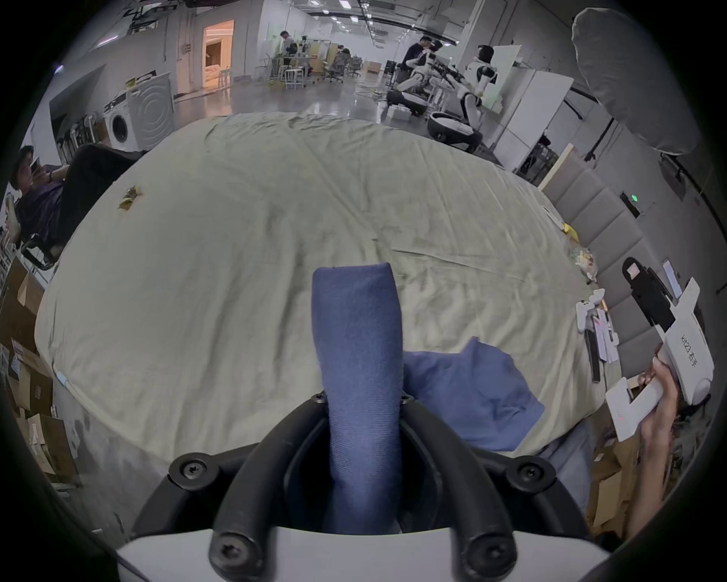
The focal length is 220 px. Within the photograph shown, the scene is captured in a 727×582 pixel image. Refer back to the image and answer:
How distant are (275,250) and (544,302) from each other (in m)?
0.604

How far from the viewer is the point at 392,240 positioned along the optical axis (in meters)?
0.382

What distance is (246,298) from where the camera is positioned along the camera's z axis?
269 mm

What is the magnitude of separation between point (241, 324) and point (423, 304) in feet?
0.863

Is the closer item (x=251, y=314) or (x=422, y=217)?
(x=251, y=314)

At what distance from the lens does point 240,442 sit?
7.03 inches

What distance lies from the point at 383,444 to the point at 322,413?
1.16 inches

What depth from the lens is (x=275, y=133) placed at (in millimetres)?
552

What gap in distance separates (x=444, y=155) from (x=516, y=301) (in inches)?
25.93

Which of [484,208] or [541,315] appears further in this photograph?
[484,208]

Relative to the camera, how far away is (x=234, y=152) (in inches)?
18.08

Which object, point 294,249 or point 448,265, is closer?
point 294,249

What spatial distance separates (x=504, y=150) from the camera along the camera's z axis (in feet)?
7.556

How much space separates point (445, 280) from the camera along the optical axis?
1.192ft

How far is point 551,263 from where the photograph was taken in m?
0.516

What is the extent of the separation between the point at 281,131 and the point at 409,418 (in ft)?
2.725

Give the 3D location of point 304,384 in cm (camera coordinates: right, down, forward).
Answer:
(-6.9, 10.8, 23.2)

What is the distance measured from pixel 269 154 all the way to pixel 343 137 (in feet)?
0.893

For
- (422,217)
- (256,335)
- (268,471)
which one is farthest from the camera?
(422,217)

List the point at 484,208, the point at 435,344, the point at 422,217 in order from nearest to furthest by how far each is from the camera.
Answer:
1. the point at 435,344
2. the point at 422,217
3. the point at 484,208

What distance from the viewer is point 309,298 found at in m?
0.290

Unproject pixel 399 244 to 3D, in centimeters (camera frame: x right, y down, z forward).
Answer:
(6.5, -8.5, 37.9)

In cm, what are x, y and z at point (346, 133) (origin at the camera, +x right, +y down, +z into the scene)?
(-6.2, -56.2, 63.0)
